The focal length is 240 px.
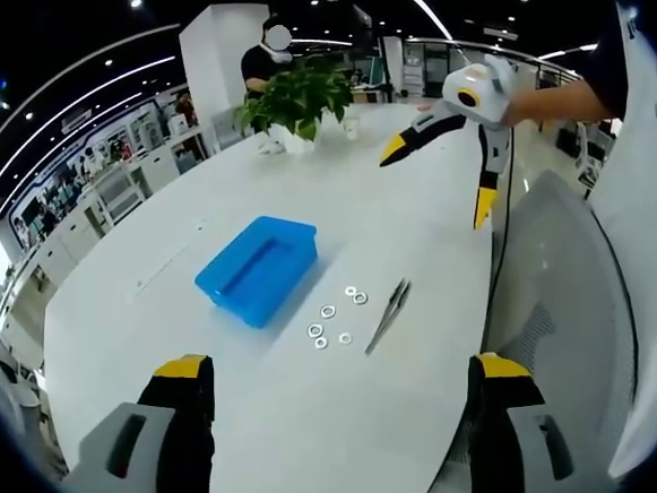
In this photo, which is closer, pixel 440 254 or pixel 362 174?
pixel 440 254

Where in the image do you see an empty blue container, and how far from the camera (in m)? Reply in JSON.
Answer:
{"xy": [257, 268], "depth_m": 0.382}

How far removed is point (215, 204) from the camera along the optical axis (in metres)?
0.606

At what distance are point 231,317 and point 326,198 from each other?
32.7 centimetres

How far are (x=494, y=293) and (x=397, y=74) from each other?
7000 mm

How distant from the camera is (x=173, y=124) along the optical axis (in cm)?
257.9

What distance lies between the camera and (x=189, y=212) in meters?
0.608

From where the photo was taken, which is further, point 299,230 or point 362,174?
point 362,174

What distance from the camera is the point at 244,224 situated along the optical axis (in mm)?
497

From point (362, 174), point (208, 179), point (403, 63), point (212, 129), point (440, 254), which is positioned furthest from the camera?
point (403, 63)

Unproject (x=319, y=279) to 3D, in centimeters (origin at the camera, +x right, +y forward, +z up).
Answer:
(-1.3, 35.0, -4.9)

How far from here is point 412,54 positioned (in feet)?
15.015

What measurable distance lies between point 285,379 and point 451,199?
465mm

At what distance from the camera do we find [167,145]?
2093 mm

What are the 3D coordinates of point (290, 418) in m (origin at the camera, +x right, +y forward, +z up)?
(-0.043, 0.202, -0.182)

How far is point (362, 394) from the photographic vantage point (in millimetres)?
216

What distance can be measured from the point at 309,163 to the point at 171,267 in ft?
1.643

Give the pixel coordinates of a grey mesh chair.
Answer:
[539,273]

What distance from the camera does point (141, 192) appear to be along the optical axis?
192.7cm

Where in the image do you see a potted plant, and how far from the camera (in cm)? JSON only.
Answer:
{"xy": [294, 98], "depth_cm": 57.9}
